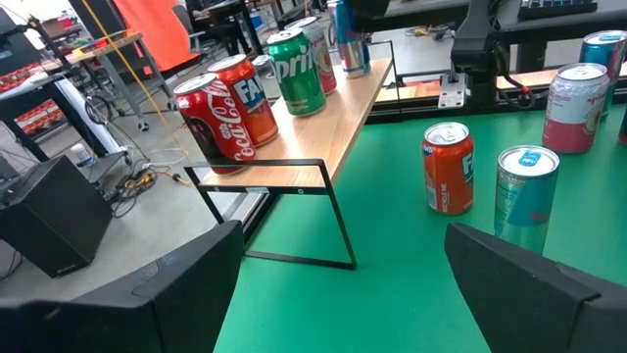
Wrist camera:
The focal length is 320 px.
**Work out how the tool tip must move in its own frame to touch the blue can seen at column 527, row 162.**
Measured from the fingertips in gripper coordinates, the blue can seen at column 527, row 162 lies 199 mm to the right, 35 mm down and 204 mm forward.

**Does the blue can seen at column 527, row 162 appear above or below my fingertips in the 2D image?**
The blue can seen at column 527, row 162 appears above the fingertips in the 2D image.

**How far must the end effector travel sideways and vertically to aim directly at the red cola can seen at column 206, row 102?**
I'd say 138 mm to the left and 14 mm up.

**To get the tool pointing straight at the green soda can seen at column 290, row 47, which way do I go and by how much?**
48 mm to the left and 77 mm up to line up with the green soda can seen at column 290, row 47.

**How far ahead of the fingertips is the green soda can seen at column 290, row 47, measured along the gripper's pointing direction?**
Close to 381 mm.

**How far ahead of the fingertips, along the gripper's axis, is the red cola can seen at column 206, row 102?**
The red cola can seen at column 206, row 102: 275 mm.

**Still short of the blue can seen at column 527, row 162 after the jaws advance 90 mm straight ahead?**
yes

